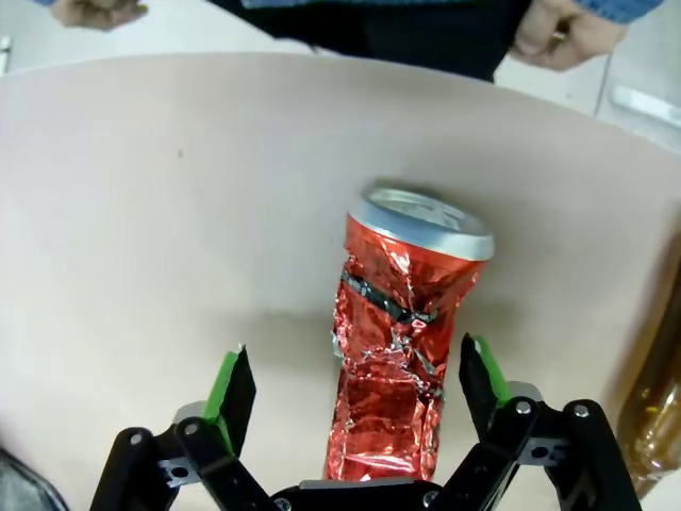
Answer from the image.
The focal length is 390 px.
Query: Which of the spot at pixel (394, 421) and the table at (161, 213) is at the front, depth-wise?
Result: The spot at pixel (394, 421)
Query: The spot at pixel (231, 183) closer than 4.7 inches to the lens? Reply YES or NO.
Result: NO
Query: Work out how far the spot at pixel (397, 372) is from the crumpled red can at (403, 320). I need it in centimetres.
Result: 2.0 centimetres
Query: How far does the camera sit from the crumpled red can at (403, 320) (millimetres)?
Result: 120 millimetres
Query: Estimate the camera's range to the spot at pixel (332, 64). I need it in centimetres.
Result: 13.8 centimetres
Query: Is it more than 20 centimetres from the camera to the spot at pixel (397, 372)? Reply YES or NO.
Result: NO
